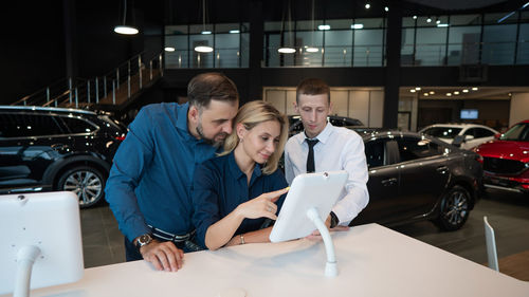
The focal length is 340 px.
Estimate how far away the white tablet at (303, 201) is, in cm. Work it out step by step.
Opposite edges: (270, 240), (346, 172)
Actual size ≈ 38.7 cm
Size in pixels = √((346 - 270)² + (240 - 172)²) = 102 px
Depth = focal length × actual size / size in pixels = 340 × 38.7 / 102 = 129.0 cm
